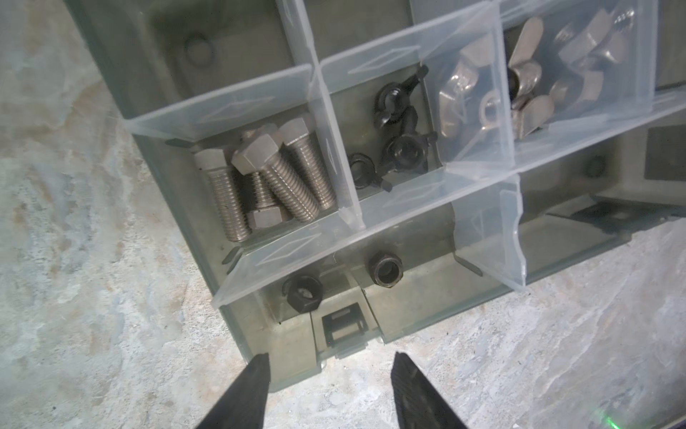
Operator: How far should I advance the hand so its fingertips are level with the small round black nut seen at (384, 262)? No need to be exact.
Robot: 7 centimeters from the fingertips.
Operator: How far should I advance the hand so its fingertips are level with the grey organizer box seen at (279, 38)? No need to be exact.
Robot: 10 centimeters from the fingertips.
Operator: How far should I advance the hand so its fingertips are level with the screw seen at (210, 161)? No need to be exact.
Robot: 6 centimeters from the fingertips.
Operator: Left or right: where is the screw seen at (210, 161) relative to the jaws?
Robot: My answer: left.
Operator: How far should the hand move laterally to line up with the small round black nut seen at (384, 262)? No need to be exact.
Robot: Something like 4 centimeters right.
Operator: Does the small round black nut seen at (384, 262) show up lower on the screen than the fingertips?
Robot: No.
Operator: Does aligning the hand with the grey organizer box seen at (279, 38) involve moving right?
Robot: no
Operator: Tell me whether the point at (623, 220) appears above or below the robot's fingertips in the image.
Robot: In the image, the point at (623, 220) is above the robot's fingertips.
